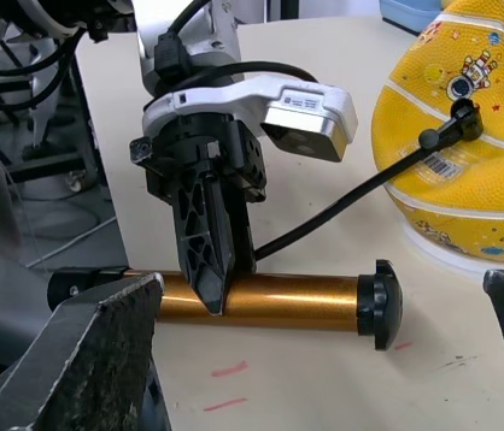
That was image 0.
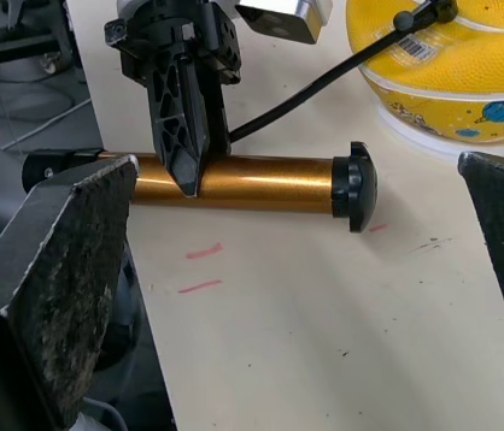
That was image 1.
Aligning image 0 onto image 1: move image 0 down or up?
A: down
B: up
B
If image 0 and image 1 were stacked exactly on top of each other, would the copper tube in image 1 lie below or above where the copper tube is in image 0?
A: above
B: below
A
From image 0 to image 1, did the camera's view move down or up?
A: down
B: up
A
